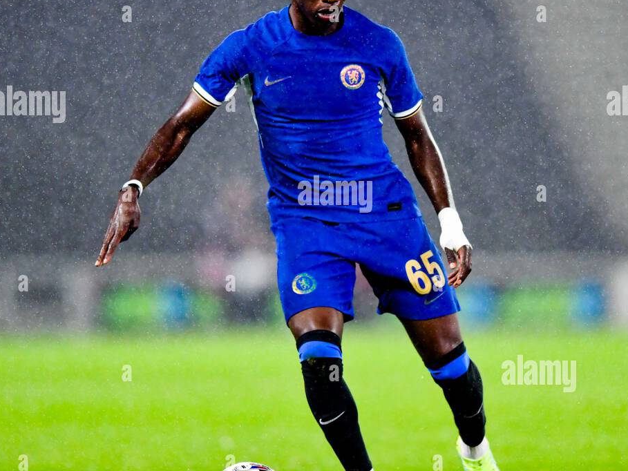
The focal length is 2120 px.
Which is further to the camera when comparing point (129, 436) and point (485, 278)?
point (485, 278)

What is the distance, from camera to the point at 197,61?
95.1 feet

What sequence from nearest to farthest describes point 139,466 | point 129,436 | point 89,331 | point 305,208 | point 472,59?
1. point 305,208
2. point 139,466
3. point 129,436
4. point 89,331
5. point 472,59

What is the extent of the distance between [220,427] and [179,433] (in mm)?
730

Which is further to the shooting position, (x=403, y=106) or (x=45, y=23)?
(x=45, y=23)

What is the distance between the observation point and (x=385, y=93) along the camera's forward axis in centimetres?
883

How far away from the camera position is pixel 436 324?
848cm

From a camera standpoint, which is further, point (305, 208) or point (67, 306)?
point (67, 306)

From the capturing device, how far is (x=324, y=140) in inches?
331

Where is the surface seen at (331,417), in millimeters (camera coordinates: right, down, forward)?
(64, 676, 7854)

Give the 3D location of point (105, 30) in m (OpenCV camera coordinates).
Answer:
(-2.90, -2.86, 29.44)

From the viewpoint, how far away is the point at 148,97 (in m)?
30.7

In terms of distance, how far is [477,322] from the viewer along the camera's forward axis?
84.3 ft

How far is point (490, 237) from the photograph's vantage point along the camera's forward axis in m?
31.4

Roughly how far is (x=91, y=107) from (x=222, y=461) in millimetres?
22553

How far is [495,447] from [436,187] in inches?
141

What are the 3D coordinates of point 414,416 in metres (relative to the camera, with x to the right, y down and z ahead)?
(0.71, 1.27, 14.91)

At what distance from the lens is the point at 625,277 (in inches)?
1070

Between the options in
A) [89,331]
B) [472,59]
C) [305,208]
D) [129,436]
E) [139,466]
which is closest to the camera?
[305,208]

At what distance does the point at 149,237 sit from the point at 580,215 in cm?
645

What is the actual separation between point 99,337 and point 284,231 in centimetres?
1781

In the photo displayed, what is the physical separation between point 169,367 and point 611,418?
799 centimetres

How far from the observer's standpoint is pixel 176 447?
12.2 metres
